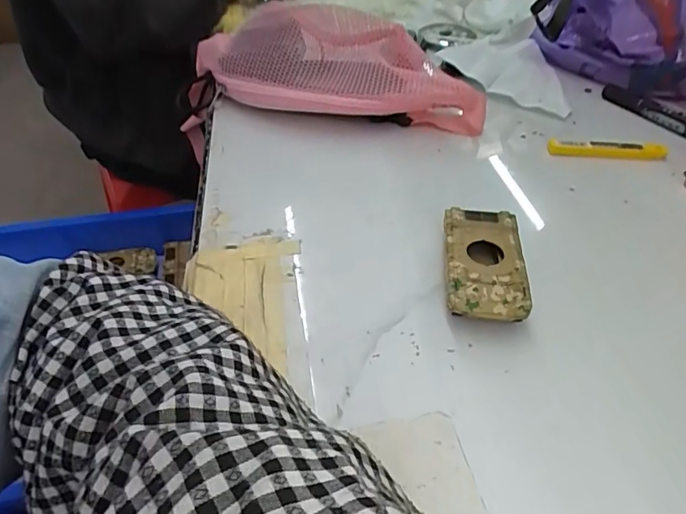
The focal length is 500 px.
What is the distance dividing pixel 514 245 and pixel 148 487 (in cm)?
27.1

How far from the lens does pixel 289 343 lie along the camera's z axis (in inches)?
12.13

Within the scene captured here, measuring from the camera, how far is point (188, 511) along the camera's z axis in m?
0.129

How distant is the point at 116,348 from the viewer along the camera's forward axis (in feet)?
0.713

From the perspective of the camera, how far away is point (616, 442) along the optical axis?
0.867 feet

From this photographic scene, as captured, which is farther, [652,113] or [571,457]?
[652,113]

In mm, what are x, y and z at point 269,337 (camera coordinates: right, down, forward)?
(-46, 50, 311)

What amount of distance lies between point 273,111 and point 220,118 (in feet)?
0.182

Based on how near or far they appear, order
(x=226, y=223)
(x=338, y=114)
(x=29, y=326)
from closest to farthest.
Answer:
1. (x=29, y=326)
2. (x=226, y=223)
3. (x=338, y=114)

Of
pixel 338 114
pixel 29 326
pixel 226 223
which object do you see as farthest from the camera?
pixel 338 114

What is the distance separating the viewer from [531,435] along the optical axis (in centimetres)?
26.6

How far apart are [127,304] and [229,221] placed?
0.164 meters

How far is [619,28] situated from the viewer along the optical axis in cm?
51.4

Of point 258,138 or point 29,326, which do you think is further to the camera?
point 258,138

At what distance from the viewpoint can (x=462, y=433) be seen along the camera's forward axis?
0.872ft

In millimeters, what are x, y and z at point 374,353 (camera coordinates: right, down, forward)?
(19, 58, 303)

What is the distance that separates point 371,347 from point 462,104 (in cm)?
28.0

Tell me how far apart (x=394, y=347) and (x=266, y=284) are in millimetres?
97

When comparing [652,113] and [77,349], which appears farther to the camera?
[652,113]

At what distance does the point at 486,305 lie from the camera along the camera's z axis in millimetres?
303

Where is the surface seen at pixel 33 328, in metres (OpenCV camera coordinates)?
(-0.151, 0.035, 0.247)

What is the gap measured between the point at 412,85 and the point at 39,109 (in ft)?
5.899

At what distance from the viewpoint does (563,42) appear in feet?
1.915
